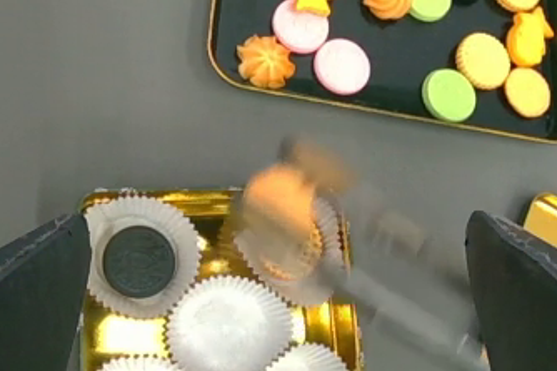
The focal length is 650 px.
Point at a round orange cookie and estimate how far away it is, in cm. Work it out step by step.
Pixel: (527, 94)
Edges: (526, 69), (526, 117)
Apparent size = 117 − 69 = 48 px
True size ≈ 4.2 cm
Depth = focal length × true size ÷ apparent size = 650 × 4.2 ÷ 48 = 56.9 cm
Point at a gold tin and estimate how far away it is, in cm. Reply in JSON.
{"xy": [109, 335], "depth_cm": 39.9}
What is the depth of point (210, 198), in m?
0.43
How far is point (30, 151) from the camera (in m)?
0.43
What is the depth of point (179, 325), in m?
0.40
